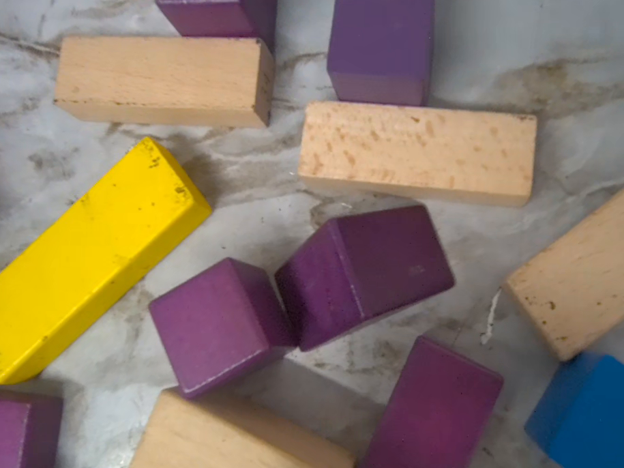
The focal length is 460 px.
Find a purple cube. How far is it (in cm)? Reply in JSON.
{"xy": [384, 15], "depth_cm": 13.4}
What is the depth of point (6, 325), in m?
0.157
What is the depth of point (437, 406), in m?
0.137
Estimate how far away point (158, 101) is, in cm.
15.8
